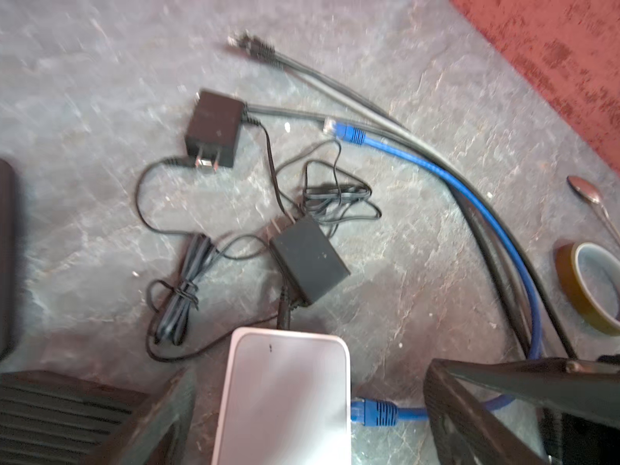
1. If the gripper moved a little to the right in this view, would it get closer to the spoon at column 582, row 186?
yes
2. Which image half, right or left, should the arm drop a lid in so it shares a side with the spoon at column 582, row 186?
right
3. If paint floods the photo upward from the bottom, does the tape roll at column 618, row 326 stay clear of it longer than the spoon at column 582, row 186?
no
